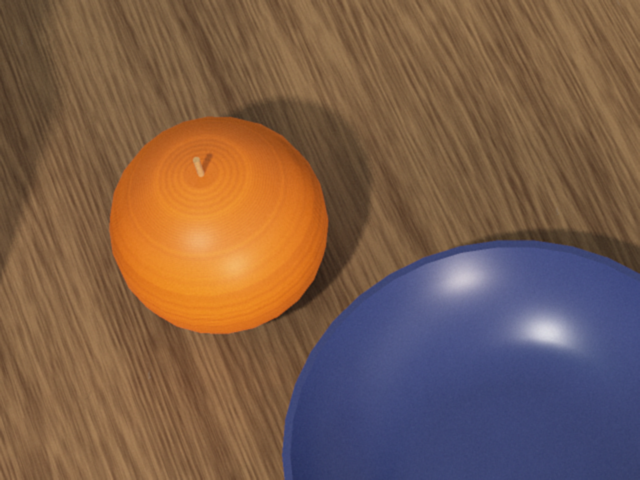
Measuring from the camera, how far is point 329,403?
33.63 inches

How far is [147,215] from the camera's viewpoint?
846 mm

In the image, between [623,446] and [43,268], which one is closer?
[623,446]

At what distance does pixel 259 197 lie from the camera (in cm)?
84.2

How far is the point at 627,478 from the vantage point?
0.842 metres

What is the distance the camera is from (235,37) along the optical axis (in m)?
0.967

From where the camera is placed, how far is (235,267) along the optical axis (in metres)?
0.840

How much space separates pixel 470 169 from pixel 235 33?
0.123 meters

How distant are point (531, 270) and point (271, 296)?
10.0 centimetres

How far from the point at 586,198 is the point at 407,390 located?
0.111 meters

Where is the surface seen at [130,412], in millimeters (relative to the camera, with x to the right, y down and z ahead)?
(-74, 67, 887)

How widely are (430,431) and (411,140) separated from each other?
0.435ft

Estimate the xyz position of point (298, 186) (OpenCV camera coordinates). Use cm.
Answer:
(-0.8, -2.0, 85.4)

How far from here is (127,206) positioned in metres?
0.855

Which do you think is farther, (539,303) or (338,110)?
(338,110)

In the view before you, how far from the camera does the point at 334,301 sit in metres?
0.899

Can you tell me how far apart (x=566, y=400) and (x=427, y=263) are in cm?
7.4

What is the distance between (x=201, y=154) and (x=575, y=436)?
17.5cm

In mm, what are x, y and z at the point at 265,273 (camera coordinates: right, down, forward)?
(-20, 12, 845)

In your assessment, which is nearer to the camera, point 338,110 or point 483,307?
point 483,307

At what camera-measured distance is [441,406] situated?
2.842 feet
